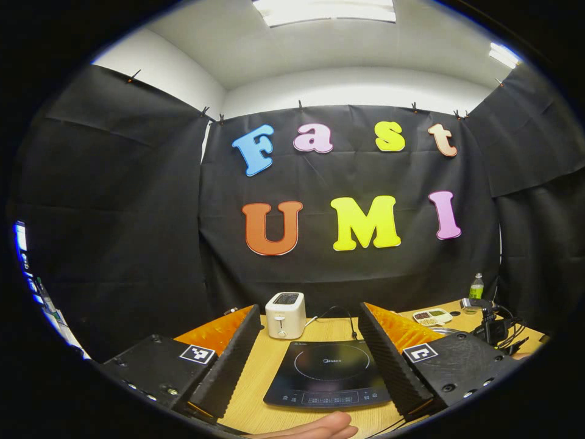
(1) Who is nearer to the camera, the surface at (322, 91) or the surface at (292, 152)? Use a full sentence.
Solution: In the depth comparison of the surface at (322, 91) and the surface at (292, 152), the closer one is the surface at (292, 152).
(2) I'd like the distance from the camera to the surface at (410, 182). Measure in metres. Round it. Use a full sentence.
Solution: Relative to the camera, the surface at (410, 182) sits at a depth of 1.02 m.
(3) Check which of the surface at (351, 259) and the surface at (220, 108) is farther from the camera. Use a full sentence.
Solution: Of the pair the surface at (351, 259) and the surface at (220, 108), the one farther out is the surface at (220, 108).
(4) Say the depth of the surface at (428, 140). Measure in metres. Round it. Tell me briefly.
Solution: The surface at (428, 140) is at a depth of 1.03 m.
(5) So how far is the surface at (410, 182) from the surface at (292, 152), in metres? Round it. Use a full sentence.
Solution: In the real scene, the surface at (410, 182) and the surface at (292, 152) are separated by 0.78 m, point to point.
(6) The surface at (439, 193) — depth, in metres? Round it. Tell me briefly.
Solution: The depth of the surface at (439, 193) is 0.94 m.
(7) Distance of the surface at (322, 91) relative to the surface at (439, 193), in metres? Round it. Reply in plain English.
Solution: Straight-line distance, the surface at (439, 193) to the surface at (322, 91): 1.73 m.
